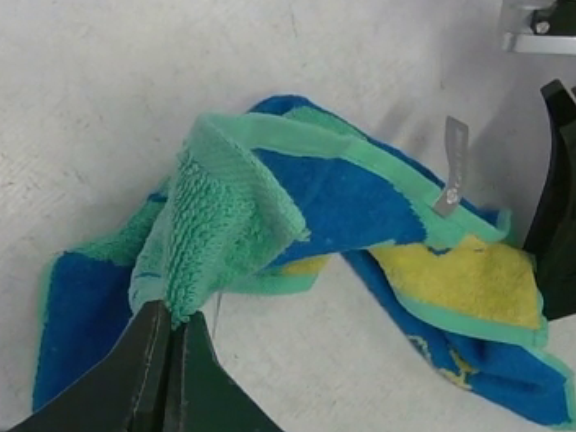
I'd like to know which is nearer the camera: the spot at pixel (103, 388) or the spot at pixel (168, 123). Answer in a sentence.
The spot at pixel (103, 388) is closer.

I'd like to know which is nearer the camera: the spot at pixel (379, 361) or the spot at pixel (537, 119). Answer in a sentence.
The spot at pixel (379, 361) is closer.

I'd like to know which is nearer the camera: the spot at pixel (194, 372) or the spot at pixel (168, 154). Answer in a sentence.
The spot at pixel (194, 372) is closer.

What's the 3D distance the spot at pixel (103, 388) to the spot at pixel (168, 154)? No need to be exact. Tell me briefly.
Roughly 24 cm.

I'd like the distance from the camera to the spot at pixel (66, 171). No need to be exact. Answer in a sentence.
Its depth is about 30 cm.

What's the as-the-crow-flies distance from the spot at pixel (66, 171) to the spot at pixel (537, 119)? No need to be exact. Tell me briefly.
About 30 cm apart.

